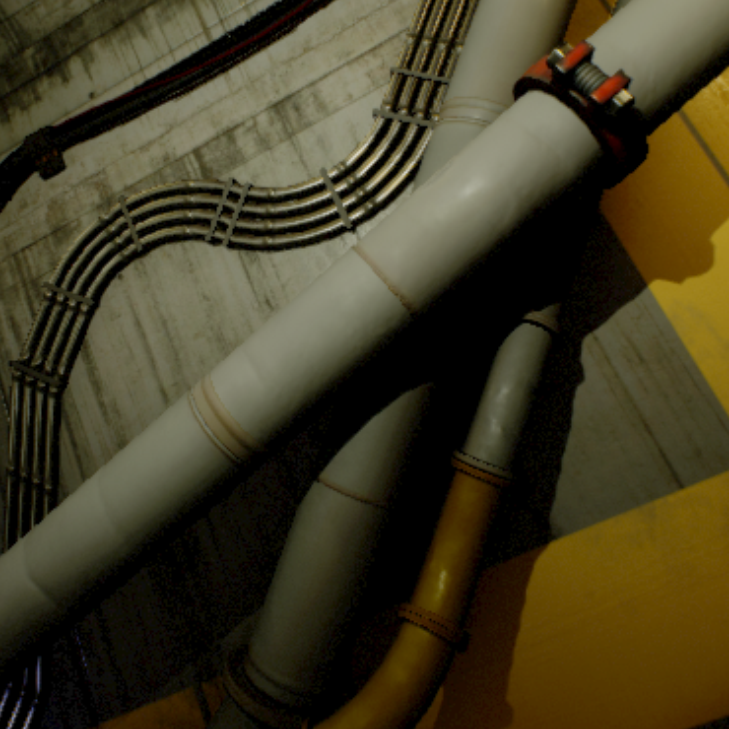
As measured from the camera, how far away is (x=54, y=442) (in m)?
4.22

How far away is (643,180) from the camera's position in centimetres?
372

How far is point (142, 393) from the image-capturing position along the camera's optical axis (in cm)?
420

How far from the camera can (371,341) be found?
109 inches

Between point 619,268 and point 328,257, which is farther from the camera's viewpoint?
point 328,257

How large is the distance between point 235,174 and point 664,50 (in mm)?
2666

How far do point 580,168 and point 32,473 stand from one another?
3.86 m

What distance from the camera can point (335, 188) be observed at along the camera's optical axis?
3.96 metres

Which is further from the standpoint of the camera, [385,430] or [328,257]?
[328,257]

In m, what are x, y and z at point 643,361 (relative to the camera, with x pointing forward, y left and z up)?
(3.66, -1.52, 0.04)

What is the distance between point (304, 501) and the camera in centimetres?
330

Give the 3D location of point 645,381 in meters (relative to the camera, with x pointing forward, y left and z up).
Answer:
(3.66, -1.52, -0.07)

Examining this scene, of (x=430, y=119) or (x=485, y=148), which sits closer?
(x=485, y=148)

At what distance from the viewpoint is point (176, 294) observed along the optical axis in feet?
13.8

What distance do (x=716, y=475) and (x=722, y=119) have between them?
198 cm

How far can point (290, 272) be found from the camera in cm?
407

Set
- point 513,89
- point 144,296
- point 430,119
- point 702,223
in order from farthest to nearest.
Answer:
point 144,296, point 430,119, point 702,223, point 513,89

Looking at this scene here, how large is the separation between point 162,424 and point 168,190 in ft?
6.62

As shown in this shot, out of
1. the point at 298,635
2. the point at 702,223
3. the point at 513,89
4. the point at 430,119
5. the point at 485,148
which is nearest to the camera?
the point at 485,148

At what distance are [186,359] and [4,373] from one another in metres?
1.45

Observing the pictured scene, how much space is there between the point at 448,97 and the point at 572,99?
3.13ft

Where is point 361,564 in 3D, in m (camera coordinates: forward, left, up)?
(3.19, 0.03, -0.95)

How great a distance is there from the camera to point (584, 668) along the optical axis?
11.9 ft
